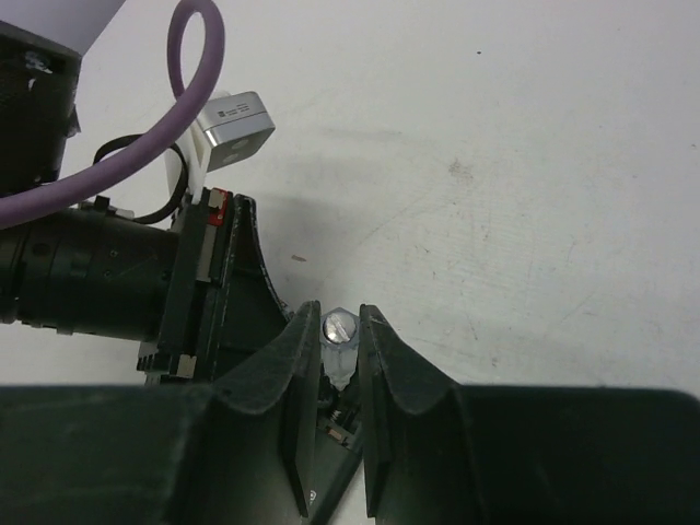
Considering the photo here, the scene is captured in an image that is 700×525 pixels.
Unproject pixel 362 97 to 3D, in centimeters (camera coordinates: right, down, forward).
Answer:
(1.2, -13.6, 35.8)

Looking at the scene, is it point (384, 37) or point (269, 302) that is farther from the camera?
point (384, 37)

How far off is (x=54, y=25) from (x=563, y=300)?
65.5 cm

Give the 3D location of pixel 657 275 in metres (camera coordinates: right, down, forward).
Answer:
(0.173, 0.008, 0.237)

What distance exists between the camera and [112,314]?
183 mm

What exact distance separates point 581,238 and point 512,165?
0.224 ft

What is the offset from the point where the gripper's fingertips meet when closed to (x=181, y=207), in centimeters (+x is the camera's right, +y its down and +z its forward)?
(-7.8, -4.5, 6.0)

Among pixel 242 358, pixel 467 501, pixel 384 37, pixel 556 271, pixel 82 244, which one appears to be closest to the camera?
pixel 467 501

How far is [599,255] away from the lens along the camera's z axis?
25.1 centimetres

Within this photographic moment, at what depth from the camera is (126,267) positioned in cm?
18.2

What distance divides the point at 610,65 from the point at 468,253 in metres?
0.178

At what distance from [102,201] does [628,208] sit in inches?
11.33

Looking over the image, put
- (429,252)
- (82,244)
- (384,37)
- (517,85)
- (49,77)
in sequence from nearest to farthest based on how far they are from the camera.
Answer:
(49,77) → (82,244) → (429,252) → (517,85) → (384,37)

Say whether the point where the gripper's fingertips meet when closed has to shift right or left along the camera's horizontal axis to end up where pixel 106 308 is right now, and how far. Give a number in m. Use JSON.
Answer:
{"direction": "left", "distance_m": 0.100}

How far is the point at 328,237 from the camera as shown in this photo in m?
0.308

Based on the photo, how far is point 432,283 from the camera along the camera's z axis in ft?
0.891

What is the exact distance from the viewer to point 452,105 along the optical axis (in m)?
0.329

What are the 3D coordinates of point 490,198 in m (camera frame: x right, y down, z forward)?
(0.095, -0.042, 0.286)

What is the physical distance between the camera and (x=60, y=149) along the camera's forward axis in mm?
167

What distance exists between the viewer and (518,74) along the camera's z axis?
0.324 meters

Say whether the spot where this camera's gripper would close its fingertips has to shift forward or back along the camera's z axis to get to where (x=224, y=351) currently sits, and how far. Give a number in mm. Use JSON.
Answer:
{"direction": "forward", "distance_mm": 56}

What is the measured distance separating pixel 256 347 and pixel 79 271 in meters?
0.085

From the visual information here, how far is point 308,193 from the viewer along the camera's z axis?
13.00 inches

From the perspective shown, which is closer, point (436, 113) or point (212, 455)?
point (212, 455)

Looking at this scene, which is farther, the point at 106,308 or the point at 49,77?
the point at 106,308

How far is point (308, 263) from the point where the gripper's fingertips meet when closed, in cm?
15.7

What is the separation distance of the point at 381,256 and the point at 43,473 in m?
0.264
